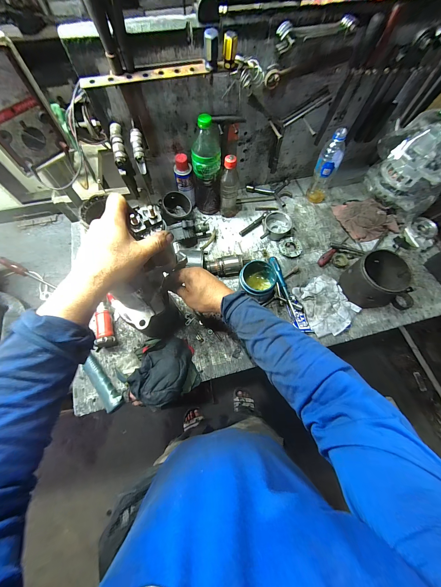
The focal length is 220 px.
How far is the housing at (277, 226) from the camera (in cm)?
68.3
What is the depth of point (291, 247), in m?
0.657
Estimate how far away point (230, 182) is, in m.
0.612
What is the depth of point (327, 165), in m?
0.629
